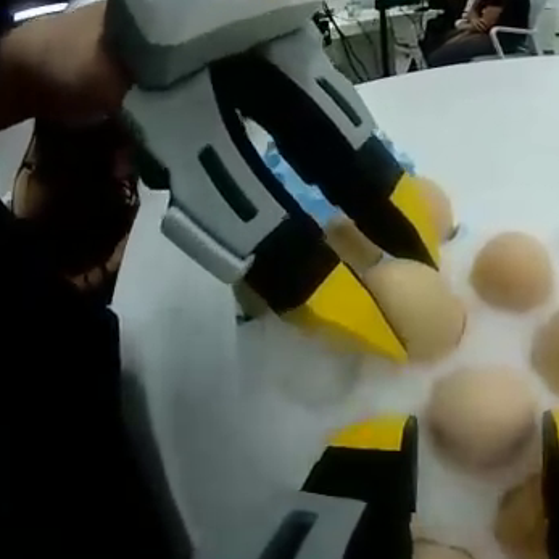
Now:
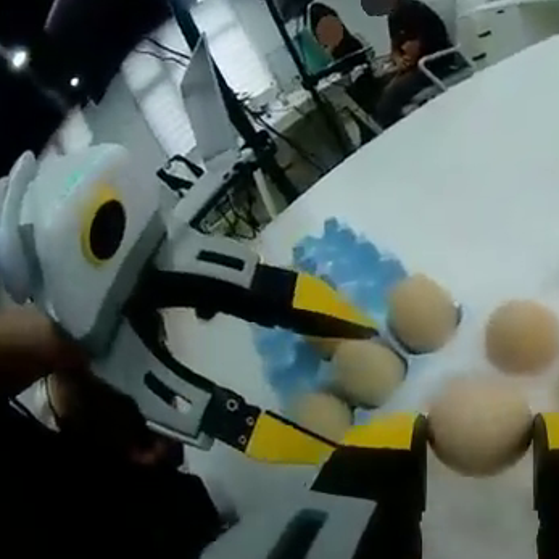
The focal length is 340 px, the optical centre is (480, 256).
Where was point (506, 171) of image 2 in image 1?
[542, 141]
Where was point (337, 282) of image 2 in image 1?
hidden
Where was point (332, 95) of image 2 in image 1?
[398, 25]
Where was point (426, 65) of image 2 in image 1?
[497, 34]
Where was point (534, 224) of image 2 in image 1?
[552, 192]
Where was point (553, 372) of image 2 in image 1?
[534, 319]
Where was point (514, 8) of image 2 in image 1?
out of view
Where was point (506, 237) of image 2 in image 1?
[521, 193]
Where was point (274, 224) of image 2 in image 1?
hidden
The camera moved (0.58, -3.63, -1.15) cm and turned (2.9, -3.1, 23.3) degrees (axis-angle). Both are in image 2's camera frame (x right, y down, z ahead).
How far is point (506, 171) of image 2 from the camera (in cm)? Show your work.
Match in image 1: (542, 141)
Lens distortion: too large to triangulate
Depth by eye ≈ 37.1 cm
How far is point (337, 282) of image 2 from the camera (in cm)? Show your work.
Match in image 1: hidden, so can't triangulate
Depth by eye ≈ 26.6 cm
